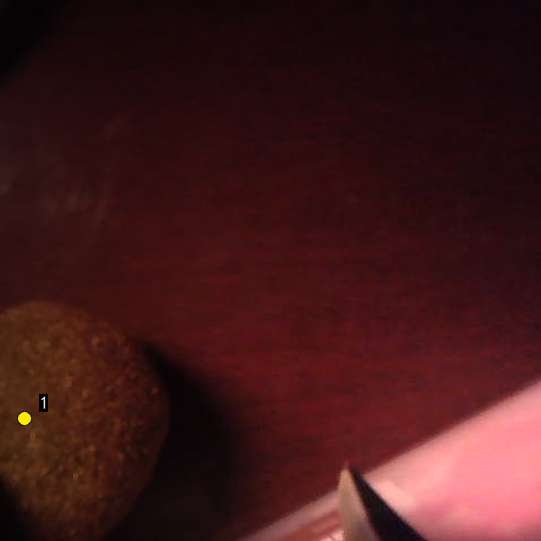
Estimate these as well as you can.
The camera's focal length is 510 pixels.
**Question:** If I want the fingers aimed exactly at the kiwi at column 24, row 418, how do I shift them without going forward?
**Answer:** Left 3.0 centimetres, then up 0.0 centimetres.

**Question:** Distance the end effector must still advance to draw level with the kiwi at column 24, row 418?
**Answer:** Approx. 1.4 centimetres.

